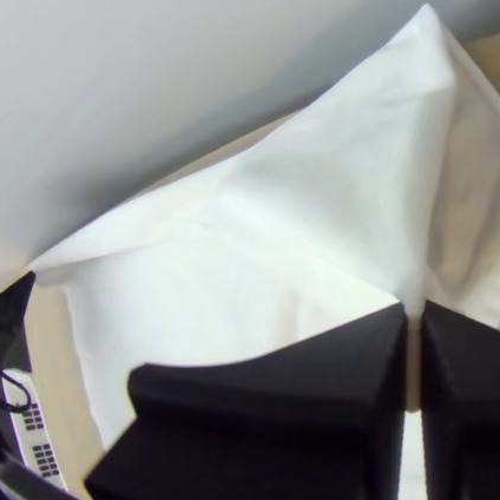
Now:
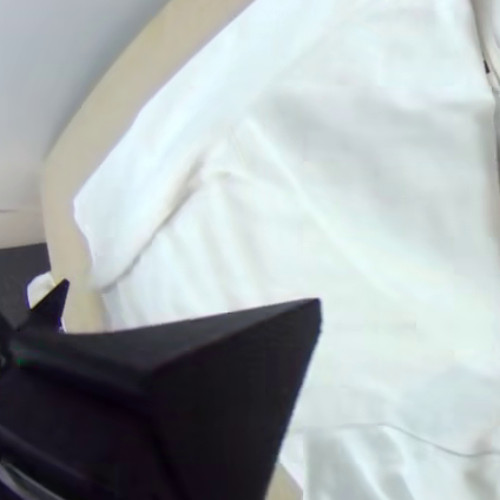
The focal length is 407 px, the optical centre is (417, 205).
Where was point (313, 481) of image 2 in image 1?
out of view
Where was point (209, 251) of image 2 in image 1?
hidden
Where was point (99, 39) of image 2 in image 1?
[91, 181]
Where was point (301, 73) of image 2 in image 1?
hidden
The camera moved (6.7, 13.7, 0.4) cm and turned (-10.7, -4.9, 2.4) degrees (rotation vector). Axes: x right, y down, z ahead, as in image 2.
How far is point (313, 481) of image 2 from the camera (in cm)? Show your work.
In image 1: out of view, so can't triangulate
Depth by eye ≈ 24.4 cm
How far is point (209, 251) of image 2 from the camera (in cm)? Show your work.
In image 1: hidden, so can't triangulate
Depth by eye ≈ 31.8 cm
